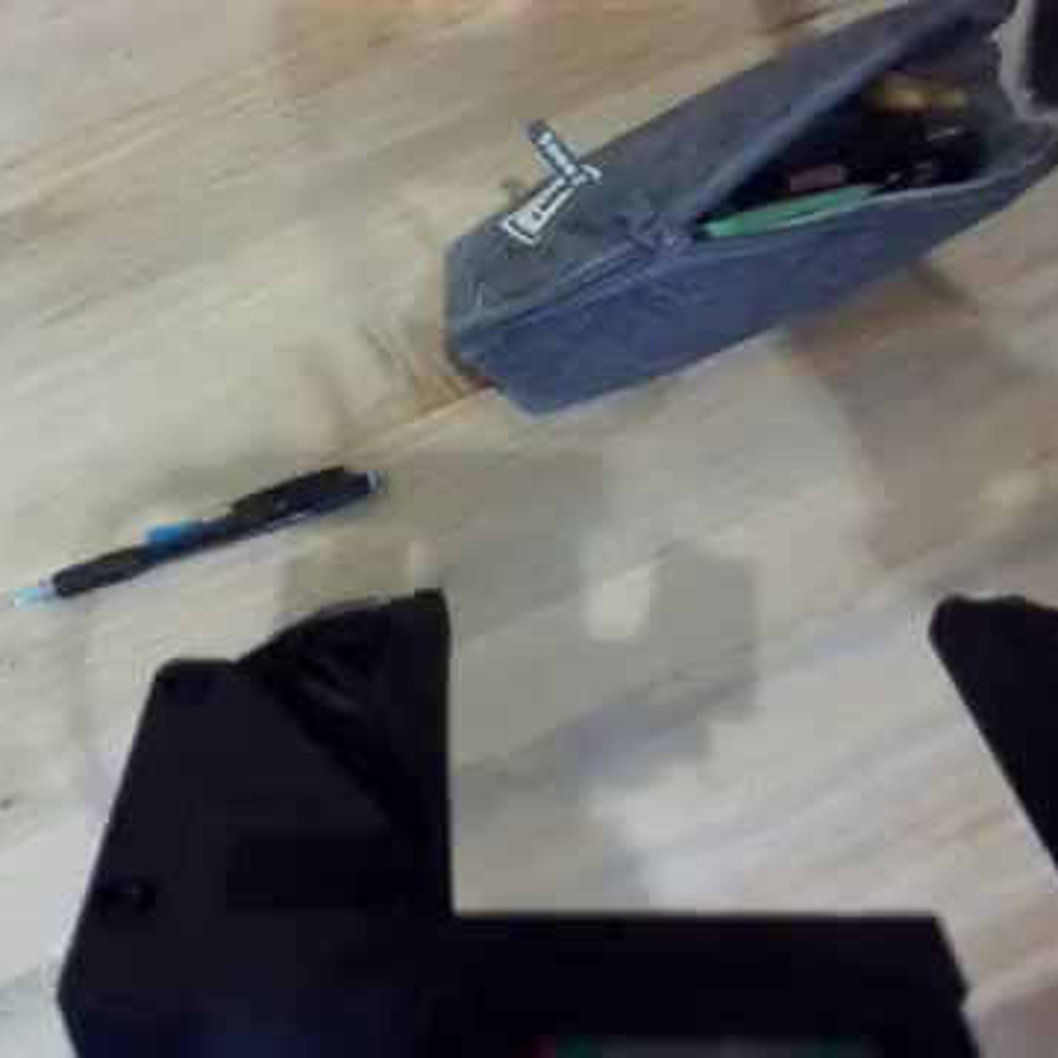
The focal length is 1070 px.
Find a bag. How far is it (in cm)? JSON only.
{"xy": [601, 292], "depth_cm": 35.8}
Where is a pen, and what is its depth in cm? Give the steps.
Position in the image: (327, 489)
Edge pixels: (24, 592), (375, 475)
Size in pixels = sqrt((375 - 24)^2 + (592 - 475)^2) = 370 px
Actual size: about 14.5 cm
Depth = focal length * actual size / size in pixels = 1070 * 14.5 / 370 = 41.9 cm
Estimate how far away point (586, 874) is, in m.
0.44
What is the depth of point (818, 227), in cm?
34.8
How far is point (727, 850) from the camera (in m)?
0.44
